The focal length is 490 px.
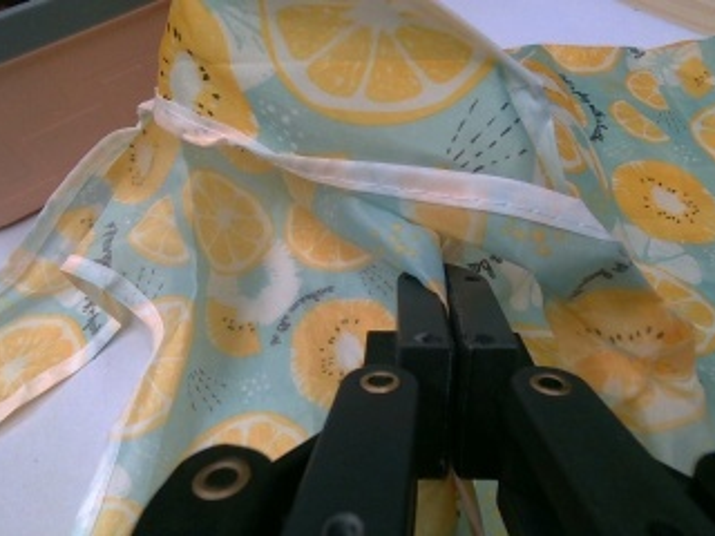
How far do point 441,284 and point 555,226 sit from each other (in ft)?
0.123

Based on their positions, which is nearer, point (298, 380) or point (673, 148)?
point (298, 380)

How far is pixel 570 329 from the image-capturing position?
157mm

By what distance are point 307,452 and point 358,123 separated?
88 mm

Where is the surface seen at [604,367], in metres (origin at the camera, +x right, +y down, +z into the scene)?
(0.082, 0.033, 0.156)

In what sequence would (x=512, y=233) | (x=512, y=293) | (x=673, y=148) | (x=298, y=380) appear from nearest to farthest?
(x=512, y=233)
(x=512, y=293)
(x=298, y=380)
(x=673, y=148)

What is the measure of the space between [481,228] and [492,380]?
0.051 metres

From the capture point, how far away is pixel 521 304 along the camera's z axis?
0.150 meters

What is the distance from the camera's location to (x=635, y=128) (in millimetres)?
233

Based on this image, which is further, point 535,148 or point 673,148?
point 673,148

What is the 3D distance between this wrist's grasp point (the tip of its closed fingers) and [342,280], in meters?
0.076

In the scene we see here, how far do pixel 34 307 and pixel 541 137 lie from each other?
223 millimetres

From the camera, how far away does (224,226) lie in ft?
0.590

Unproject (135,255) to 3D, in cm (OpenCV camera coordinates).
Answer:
(-8.2, -0.5, 18.6)

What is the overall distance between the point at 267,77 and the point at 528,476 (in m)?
0.112

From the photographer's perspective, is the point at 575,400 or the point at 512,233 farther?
the point at 512,233

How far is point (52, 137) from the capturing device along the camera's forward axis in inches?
9.49

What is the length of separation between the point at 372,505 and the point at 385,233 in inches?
3.04

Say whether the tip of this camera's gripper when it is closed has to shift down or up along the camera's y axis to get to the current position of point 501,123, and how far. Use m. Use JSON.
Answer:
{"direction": "up", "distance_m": 0.044}

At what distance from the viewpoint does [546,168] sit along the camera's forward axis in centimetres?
13.3

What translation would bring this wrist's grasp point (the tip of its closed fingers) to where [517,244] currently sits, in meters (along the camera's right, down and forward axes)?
(0.024, -0.012, 0.008)

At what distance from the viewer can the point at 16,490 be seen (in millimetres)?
180

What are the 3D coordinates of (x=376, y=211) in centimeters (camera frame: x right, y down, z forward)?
(0.5, -1.5, 12.4)

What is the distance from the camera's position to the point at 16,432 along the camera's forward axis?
193 mm

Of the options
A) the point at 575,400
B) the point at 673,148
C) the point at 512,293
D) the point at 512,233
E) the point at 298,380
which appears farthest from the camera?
the point at 673,148

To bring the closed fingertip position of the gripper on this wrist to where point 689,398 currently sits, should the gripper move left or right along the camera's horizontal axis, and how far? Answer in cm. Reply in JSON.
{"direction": "right", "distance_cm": 9.4}

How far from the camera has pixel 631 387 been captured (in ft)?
0.505
